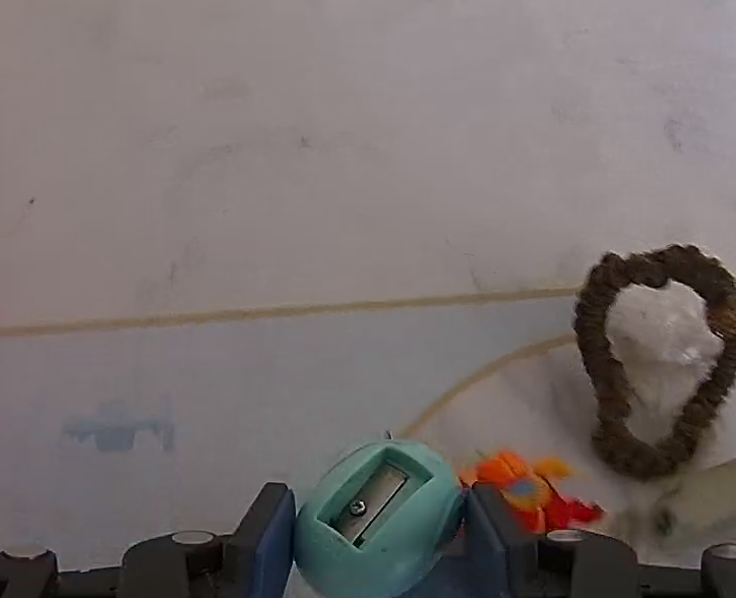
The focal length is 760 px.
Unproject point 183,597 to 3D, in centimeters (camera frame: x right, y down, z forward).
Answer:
(-2.2, 3.5, 8.4)

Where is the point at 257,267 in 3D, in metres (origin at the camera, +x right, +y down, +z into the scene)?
(-0.039, -0.011, 0.269)

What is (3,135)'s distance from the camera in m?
0.298

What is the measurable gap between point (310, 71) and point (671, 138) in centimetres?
18.3

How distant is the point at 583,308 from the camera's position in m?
0.242

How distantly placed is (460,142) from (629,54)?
0.153m

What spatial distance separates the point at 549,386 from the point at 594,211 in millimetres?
97

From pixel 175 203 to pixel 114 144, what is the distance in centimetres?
4.6

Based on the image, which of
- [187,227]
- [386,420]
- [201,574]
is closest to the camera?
[201,574]

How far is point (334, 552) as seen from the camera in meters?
0.129

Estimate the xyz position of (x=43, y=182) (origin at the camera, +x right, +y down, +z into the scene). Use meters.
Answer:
(-0.129, -0.047, 0.282)

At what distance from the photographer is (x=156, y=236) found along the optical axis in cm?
27.2

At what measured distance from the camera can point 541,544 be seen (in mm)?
105

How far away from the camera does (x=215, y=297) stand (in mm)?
258

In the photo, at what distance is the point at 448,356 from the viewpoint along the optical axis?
254 millimetres

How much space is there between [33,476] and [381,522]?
125 mm

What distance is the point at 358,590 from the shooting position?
129 mm

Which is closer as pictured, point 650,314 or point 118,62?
point 650,314

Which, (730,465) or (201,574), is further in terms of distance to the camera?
(730,465)

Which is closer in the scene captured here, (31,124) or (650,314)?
(650,314)

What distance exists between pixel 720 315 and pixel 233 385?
15.5 cm

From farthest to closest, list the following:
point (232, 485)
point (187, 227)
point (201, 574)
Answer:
point (187, 227) > point (232, 485) > point (201, 574)

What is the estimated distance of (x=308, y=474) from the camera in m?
0.220
